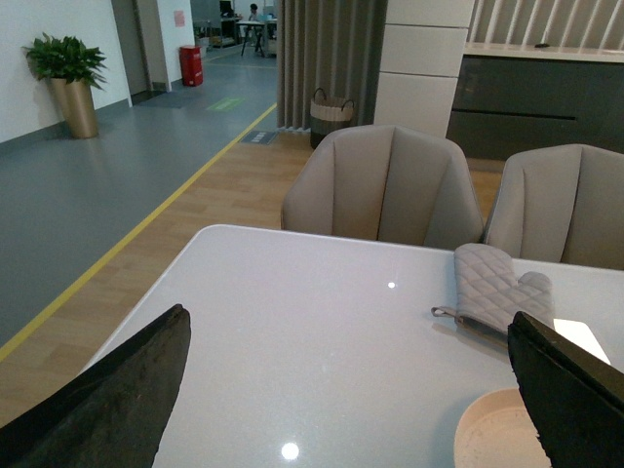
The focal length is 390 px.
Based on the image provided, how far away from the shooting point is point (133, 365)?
0.246ft

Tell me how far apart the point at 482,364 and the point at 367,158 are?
505mm

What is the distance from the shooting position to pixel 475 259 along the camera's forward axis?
69.9cm

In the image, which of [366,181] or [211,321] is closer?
[211,321]

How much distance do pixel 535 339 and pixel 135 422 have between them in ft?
0.288

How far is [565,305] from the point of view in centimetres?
64.2

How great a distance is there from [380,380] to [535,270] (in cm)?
42.7

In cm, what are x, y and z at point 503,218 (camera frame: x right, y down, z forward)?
(41.1, -4.4, 83.0)

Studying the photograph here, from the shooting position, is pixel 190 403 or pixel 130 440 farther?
pixel 190 403

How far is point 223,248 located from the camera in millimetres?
782

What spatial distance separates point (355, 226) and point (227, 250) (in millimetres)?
315

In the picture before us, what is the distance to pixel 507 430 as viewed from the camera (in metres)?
0.435

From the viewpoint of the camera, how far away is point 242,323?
0.592 m

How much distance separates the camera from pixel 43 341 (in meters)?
1.388

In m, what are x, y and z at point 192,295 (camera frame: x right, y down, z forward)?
(-0.198, 0.094, 0.646)

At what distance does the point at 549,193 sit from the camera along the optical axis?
83.2cm

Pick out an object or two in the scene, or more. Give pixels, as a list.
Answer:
- red bin (192, 65)
- potted plant (68, 79)

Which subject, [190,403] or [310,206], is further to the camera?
[310,206]
